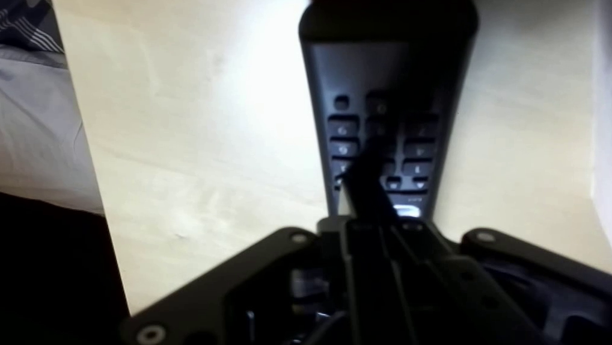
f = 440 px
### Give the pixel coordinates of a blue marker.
no blue marker in this image

### Find the remote. Give the pixel, then the depth in centimeters.
(x=356, y=65), 13.4 centimeters

### Which has the lower depth value, pixel (x=529, y=181) or pixel (x=264, y=217)?
pixel (x=529, y=181)

### Please report how much more distance separates the camera from pixel (x=131, y=211) than from pixel (x=390, y=76). (in centimeters) Just the number.
13.1

